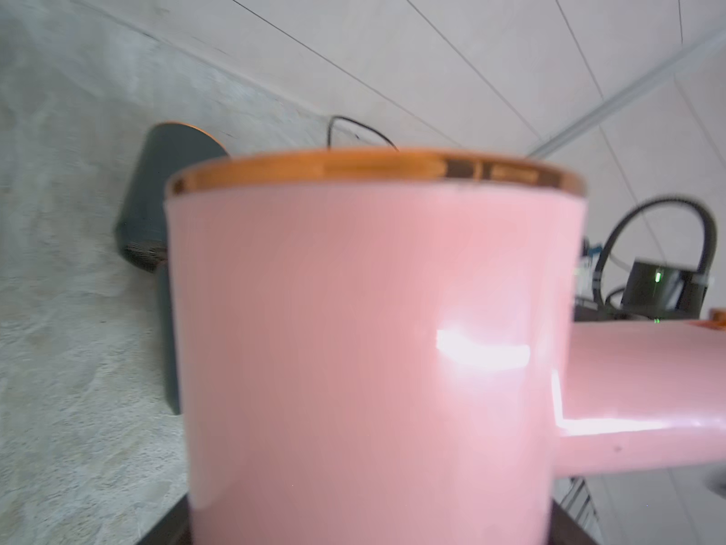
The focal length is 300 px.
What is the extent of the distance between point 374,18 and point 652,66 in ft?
2.049

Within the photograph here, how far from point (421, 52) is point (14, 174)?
20.33 inches

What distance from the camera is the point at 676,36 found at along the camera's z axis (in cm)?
57.9

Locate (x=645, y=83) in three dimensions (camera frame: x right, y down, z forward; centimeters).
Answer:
(60.8, -37.8, 64.9)

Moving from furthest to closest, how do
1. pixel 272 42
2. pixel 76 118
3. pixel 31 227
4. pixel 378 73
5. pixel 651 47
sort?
1. pixel 651 47
2. pixel 378 73
3. pixel 272 42
4. pixel 76 118
5. pixel 31 227

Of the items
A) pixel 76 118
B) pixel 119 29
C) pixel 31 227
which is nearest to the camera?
pixel 31 227

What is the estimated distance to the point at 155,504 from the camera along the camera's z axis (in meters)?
0.222

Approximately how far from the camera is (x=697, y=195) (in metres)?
0.594

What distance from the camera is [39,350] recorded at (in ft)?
0.712

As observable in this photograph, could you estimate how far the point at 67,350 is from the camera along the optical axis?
0.226 metres

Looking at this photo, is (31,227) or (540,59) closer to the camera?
(31,227)

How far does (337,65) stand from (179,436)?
1.669ft

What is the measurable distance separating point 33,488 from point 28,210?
0.185m

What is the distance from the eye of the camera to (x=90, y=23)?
0.329 metres

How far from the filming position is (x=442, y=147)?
71.4 centimetres

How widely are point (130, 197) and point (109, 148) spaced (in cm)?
8.7

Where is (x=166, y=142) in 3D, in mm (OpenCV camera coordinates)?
(-168, -104, 272)

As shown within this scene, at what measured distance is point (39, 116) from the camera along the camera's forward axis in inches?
10.65

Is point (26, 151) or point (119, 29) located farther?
point (119, 29)

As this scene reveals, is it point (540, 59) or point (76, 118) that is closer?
point (76, 118)

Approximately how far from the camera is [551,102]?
66.6 cm

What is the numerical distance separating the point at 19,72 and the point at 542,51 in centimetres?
69.9

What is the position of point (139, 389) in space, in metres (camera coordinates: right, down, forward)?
(-0.175, 0.087, 0.242)
